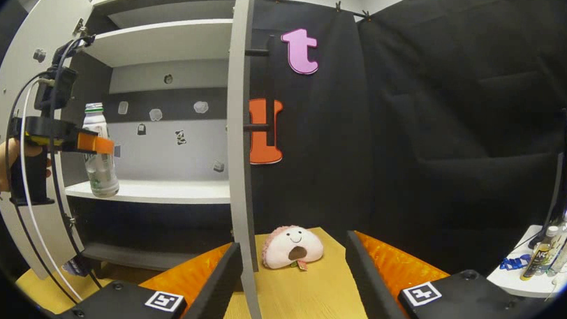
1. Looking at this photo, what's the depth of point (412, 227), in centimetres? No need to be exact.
94cm.
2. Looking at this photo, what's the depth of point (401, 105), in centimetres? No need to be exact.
98cm.
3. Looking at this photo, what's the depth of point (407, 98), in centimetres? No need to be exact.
94cm.
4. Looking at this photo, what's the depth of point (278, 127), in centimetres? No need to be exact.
106cm.
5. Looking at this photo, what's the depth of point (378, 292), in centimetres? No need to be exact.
8cm.
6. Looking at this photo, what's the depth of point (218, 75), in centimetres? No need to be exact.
78cm.
